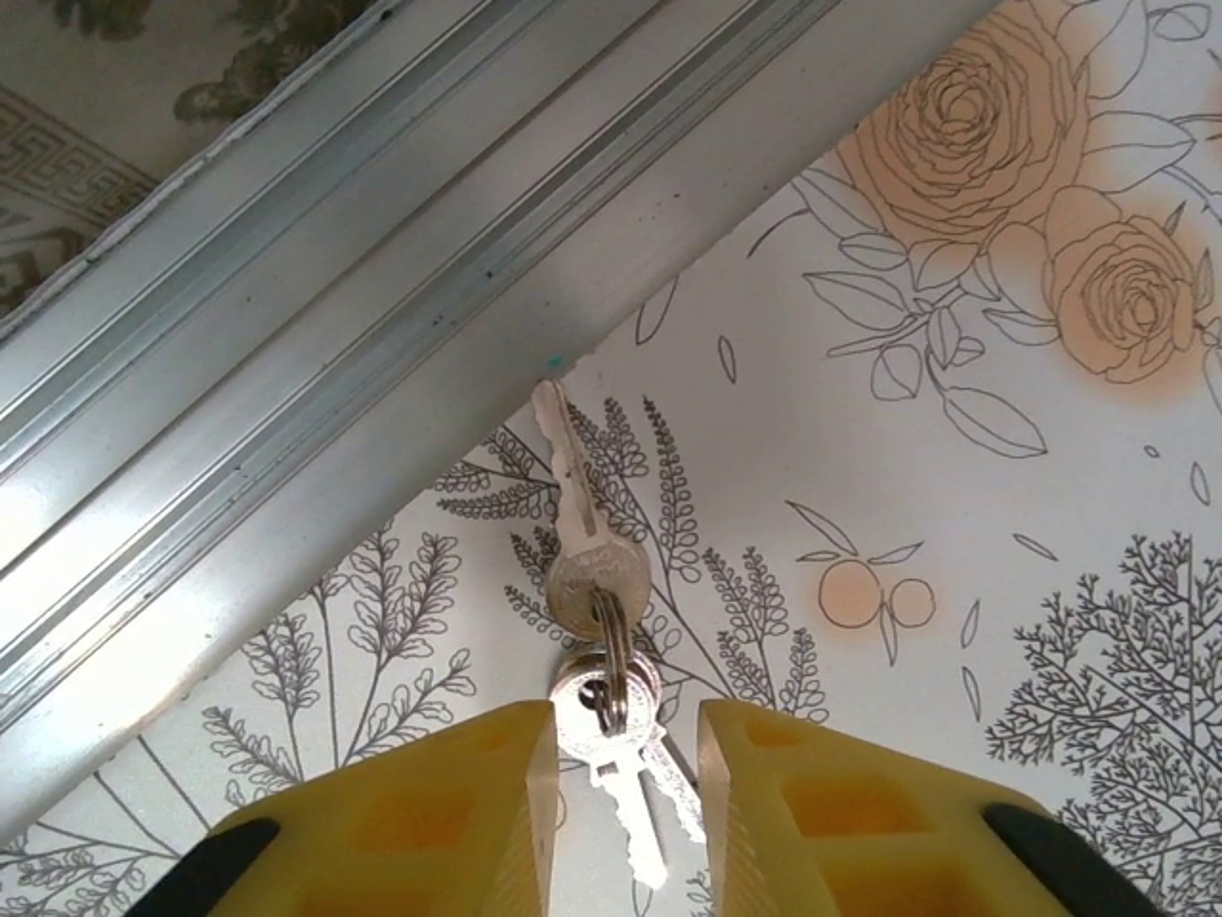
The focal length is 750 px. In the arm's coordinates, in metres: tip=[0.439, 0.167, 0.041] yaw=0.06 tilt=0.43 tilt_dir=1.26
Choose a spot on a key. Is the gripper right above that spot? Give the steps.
Key: pixel (600, 558)
Where the gripper would land: (610, 681)
Gap right in the image ≈ -0.001 m
Gap up in the image ≈ 0.018 m
Image right, in the arm's axes = (cos(yaw), sin(yaw)) = (cos(0.06), sin(0.06)) = (0.998, 0.060)
Image up, in the arm's axes = (-sin(yaw), cos(yaw)) = (-0.060, 0.998)
Move = gap right * image right + gap up * image up = -0.001 * (0.998, 0.060) + 0.018 * (-0.060, 0.998) = (-0.002, 0.018) m
New position = tip + move = (0.439, 0.167) + (-0.002, 0.018) = (0.437, 0.185) m
Length of the move = sqrt((-0.002)^2 + 0.018^2) = 0.018 m
Lined up (within 0.02 m)? 0.018 < 0.02, so yes
